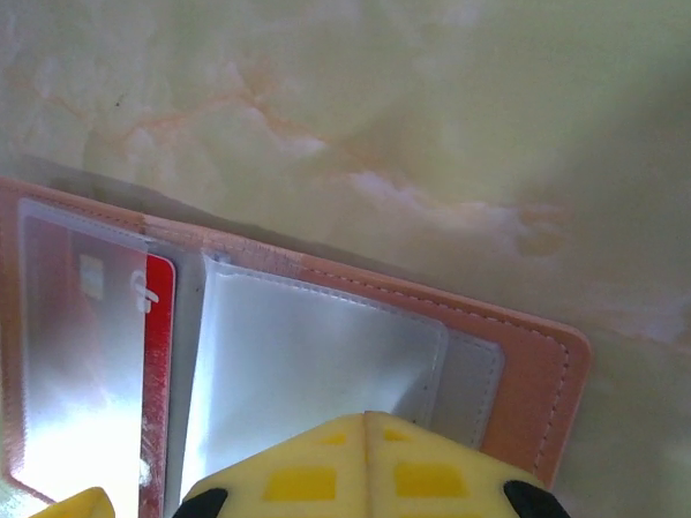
Along the viewing direction, how far away is the spot at pixel x=284, y=147? about 3.9 inches
Tell me the distance between the camera and the spot at pixel x=34, y=122. about 5.3 inches
What distance is the spot at pixel x=622, y=502 from the camera at? about 3.1 inches
